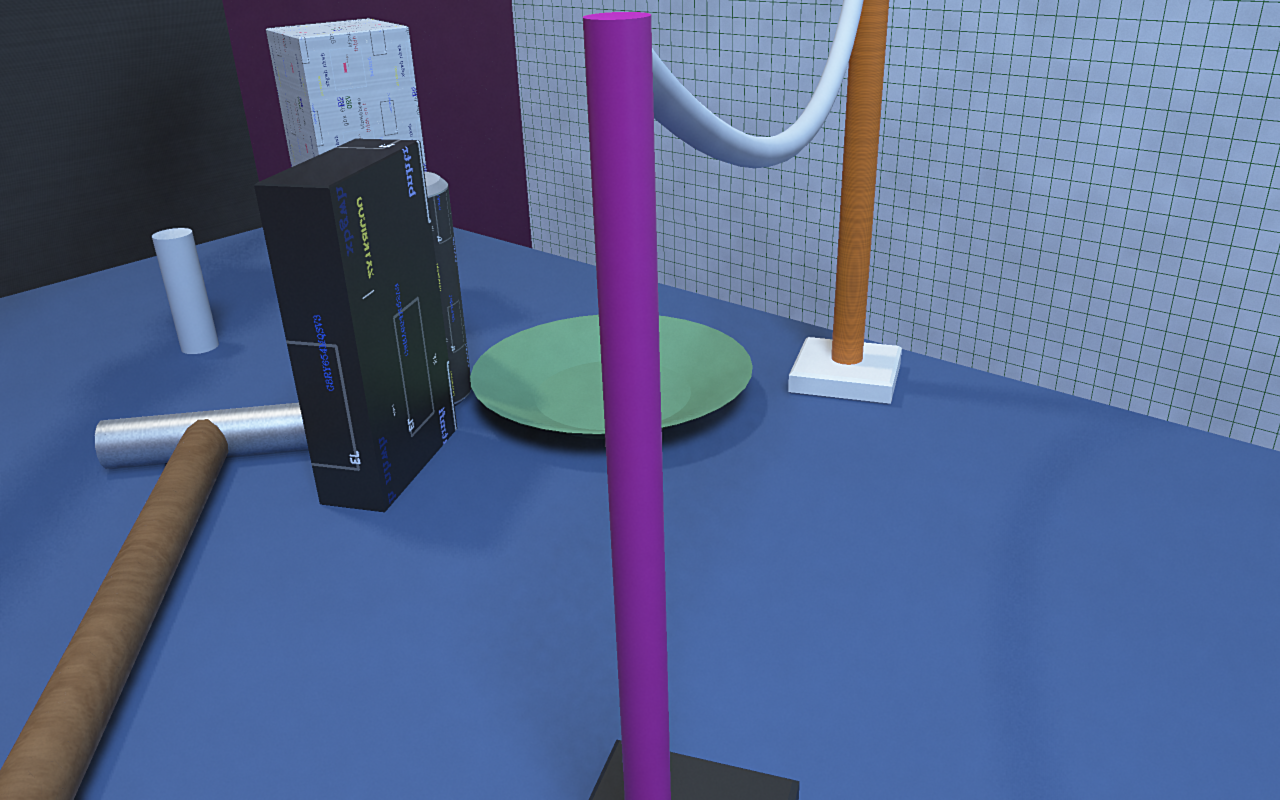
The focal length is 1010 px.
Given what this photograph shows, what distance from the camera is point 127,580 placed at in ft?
1.38

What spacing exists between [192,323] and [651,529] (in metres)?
0.56

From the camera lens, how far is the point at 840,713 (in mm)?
374

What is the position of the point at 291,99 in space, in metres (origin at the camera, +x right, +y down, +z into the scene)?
(-0.231, -0.199, 0.671)

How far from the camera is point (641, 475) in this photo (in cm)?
21.8

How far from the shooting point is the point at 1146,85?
28.73 inches

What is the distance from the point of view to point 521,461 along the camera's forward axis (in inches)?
21.55

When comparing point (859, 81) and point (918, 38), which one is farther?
point (918, 38)

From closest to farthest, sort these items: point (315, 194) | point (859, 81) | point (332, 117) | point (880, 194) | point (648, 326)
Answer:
point (648, 326) → point (315, 194) → point (859, 81) → point (332, 117) → point (880, 194)

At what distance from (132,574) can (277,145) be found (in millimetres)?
3539

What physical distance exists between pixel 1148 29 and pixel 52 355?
0.80 meters

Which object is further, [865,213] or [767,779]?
[865,213]

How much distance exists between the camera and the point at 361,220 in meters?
0.46

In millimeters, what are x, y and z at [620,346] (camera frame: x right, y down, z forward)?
(-4, -11, 204)

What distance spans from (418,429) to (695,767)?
26.3cm

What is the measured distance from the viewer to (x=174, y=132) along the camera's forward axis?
1085mm

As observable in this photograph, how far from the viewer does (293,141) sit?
69.4 cm
